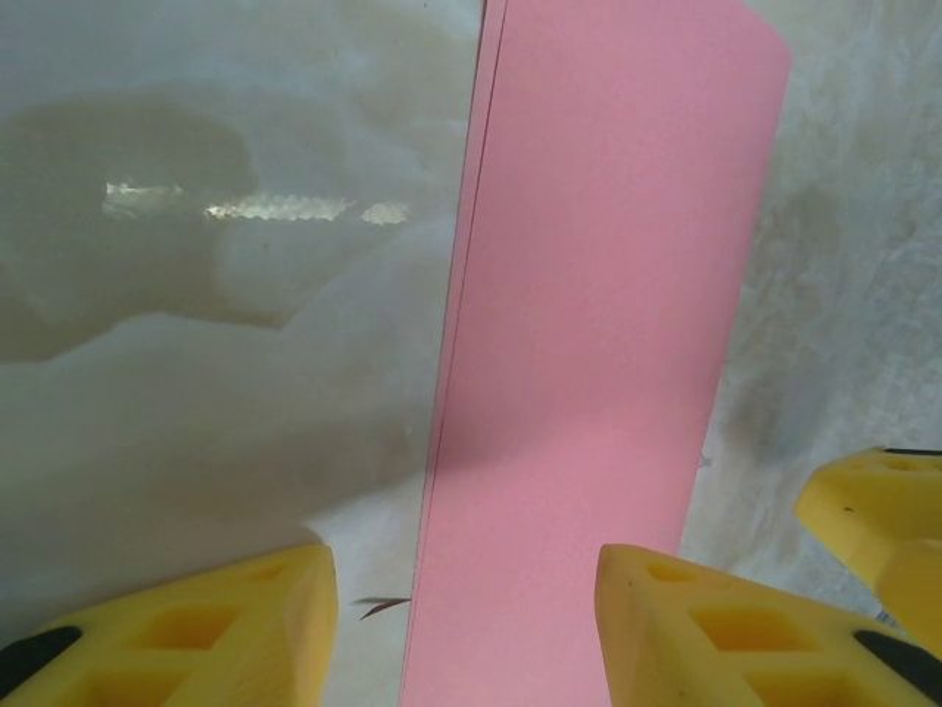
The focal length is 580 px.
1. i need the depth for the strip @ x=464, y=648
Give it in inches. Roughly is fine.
around 5 inches
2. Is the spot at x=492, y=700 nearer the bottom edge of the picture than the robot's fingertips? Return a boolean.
true
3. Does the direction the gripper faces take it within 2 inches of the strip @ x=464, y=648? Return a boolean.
true
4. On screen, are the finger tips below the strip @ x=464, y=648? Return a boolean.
false
